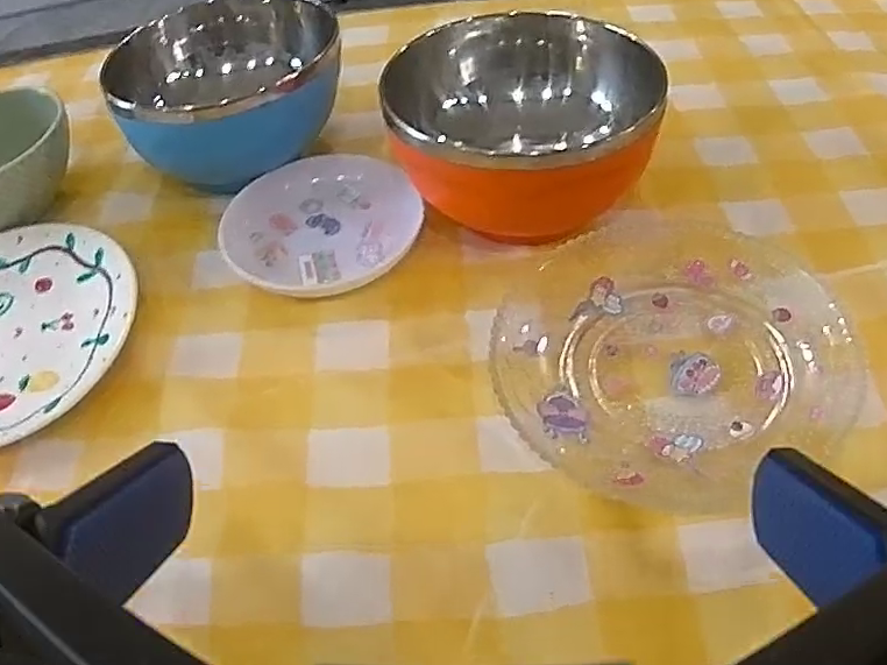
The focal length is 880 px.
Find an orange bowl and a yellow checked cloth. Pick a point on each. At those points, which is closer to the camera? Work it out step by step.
Orange bowl: at (524, 126), depth ≈ 39.0 cm
Yellow checked cloth: at (375, 520), depth ≈ 28.0 cm
Compare the depths: 28.0 < 39.0
Answer: yellow checked cloth
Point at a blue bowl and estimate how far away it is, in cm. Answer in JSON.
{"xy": [220, 110], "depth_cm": 36.1}
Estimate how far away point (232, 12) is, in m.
0.44
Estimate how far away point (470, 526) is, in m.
0.28
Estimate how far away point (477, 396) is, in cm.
31.9
